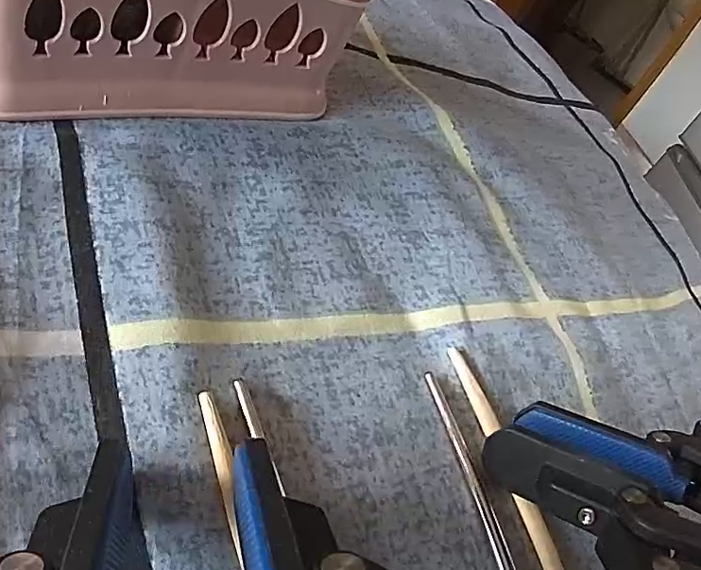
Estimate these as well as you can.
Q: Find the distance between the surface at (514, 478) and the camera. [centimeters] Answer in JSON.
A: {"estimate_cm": 15.7}
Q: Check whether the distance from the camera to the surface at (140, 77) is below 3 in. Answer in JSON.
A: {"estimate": false}
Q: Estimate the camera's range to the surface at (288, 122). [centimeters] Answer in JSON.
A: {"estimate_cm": 22.0}
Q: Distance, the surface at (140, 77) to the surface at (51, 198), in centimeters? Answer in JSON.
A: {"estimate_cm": 5.8}
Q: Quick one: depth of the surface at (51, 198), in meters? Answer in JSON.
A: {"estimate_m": 0.147}
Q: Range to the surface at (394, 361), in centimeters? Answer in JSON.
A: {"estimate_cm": 17.4}
